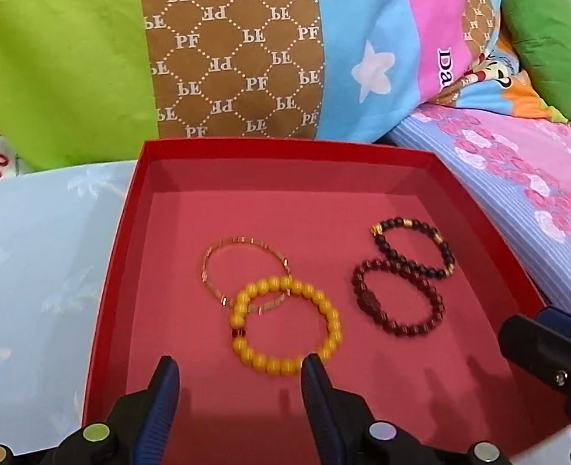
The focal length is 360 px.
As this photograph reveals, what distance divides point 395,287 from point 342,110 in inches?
6.87

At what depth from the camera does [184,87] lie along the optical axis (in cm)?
25.9

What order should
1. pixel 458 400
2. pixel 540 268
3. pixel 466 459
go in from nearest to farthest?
1. pixel 466 459
2. pixel 458 400
3. pixel 540 268

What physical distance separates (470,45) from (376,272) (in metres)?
0.367

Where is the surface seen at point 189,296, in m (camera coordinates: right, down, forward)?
(-0.057, 0.038, 0.205)

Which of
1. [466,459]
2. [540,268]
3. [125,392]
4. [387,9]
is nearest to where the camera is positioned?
[466,459]

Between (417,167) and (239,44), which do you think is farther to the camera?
(417,167)

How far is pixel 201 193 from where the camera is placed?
0.911 ft

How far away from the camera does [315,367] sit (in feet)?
0.351

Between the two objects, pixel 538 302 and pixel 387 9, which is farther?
pixel 387 9

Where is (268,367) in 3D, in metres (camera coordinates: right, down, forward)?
(-0.008, 0.069, 0.174)

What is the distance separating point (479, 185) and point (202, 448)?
298 mm

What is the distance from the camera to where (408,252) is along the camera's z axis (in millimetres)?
262

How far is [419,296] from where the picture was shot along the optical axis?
0.230m

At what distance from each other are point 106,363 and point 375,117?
1.065 ft

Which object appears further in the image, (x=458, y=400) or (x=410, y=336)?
(x=410, y=336)

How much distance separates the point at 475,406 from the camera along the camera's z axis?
17.2 centimetres

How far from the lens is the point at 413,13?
317mm

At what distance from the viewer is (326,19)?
0.266 metres

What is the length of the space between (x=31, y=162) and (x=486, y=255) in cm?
36.9

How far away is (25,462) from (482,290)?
271mm

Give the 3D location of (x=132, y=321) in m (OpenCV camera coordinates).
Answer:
(-0.085, 0.049, 0.183)

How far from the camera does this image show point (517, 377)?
0.183m
